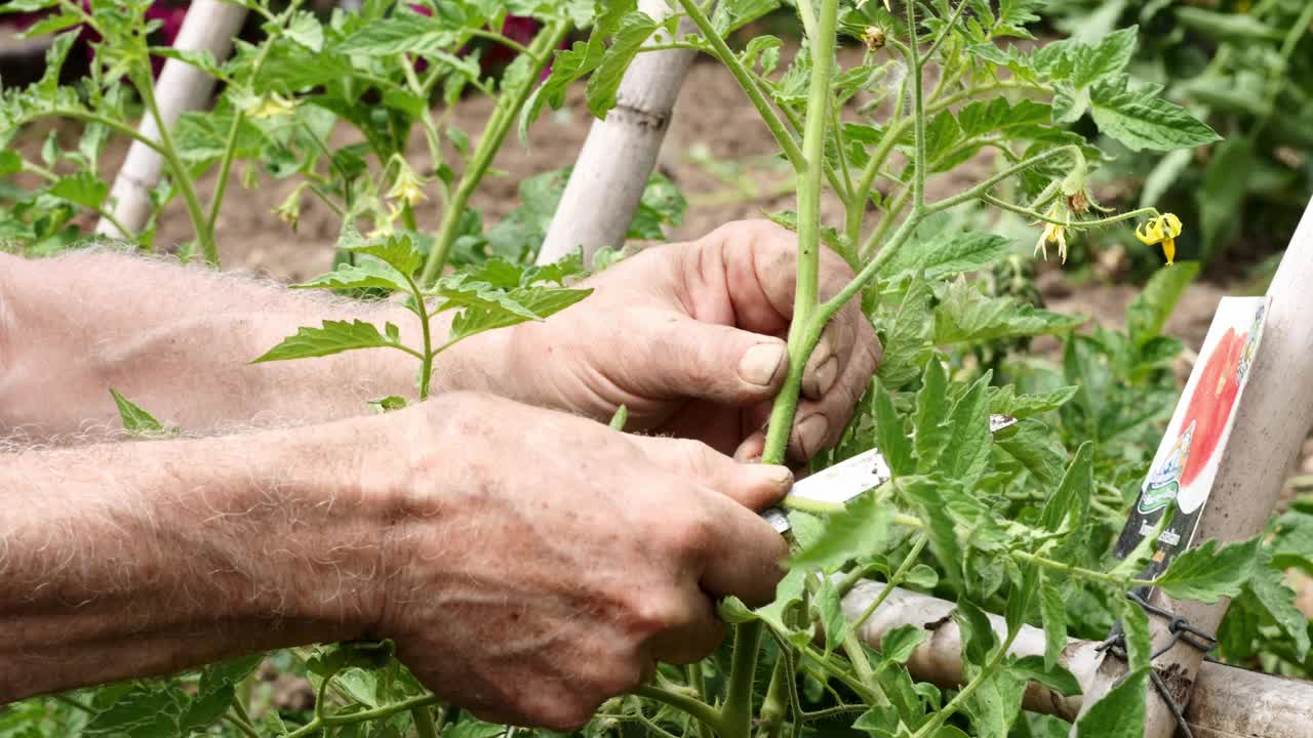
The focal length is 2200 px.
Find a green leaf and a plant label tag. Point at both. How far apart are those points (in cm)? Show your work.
Green leaf: pixel (331, 340), depth ~ 73.7 cm
Plant label tag: pixel (1195, 434), depth ~ 76.7 cm
Difference in the image plane ~ 29.9 cm
Depth difference = 76.7 - 73.7 = 3.0 cm
Distance = sqrt(difference in the image plane**2 + depth difference**2) = sqrt(29.9**2 + 3.0**2) = 30.1 cm
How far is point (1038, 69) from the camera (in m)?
0.754
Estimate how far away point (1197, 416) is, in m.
0.769
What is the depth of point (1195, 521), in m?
0.756
